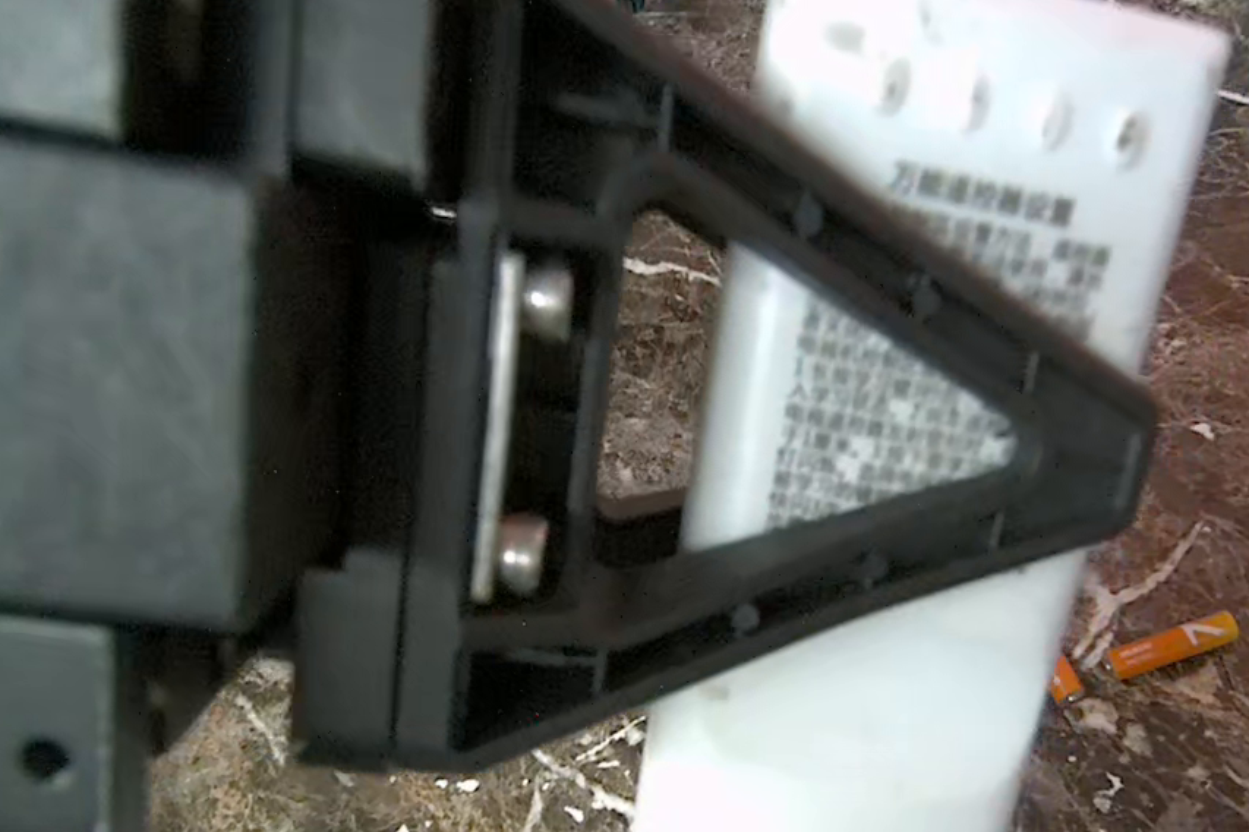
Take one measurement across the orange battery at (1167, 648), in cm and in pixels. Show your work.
Real size: about 4.3 cm
Opposite edges: (1111, 667), (1236, 625)
Size in the image = sqrt((1236 - 1111)^2 + (667 - 625)^2) = 132 px
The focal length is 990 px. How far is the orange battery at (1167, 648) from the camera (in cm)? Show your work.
Distance = focal length * real size / size in the image = 990 * 4.3 / 132 = 32.2 cm
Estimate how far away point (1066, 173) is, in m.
0.102
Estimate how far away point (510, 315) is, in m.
0.080
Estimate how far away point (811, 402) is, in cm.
10.7
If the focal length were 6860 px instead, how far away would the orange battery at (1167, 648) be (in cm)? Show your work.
Distance = focal length * real size / size in the image = 6860 * 4.3 / 132 = 223.5 cm
